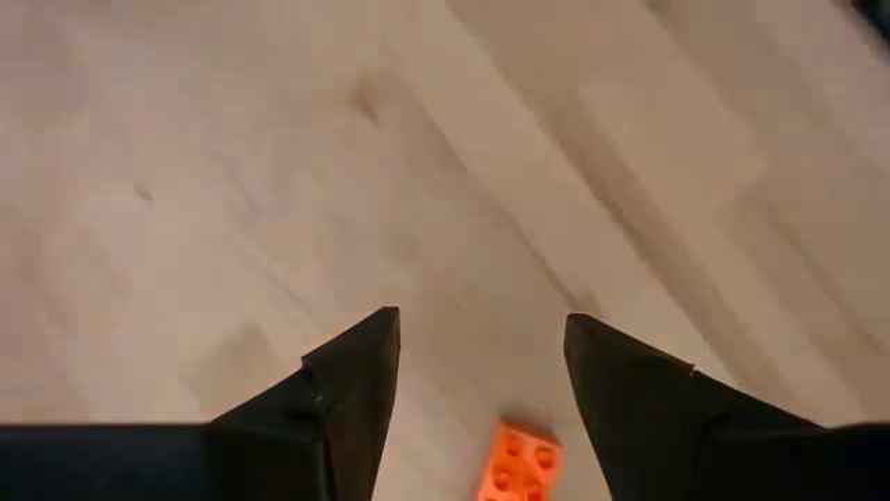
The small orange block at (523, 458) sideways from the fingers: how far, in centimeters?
2.6 right
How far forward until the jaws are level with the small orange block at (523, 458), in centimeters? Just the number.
7.3
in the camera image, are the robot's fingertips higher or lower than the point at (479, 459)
higher
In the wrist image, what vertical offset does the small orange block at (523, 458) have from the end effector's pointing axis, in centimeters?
11.0 down
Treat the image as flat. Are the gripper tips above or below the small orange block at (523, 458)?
above
